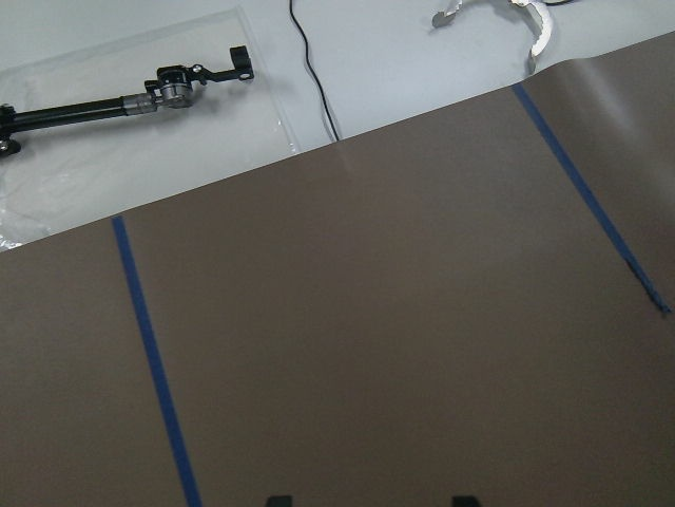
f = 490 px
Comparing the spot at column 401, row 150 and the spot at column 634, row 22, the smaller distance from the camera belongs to the spot at column 401, row 150.
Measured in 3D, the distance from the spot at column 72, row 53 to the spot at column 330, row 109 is 33.5 centimeters.
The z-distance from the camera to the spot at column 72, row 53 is 61.5 centimeters.
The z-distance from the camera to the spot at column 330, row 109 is 59.5 centimeters.
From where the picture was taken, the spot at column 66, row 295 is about 40.3 centimeters away.
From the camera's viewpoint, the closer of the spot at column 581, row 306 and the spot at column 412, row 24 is the spot at column 581, row 306.
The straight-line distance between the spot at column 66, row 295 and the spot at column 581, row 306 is 42.4 centimeters.
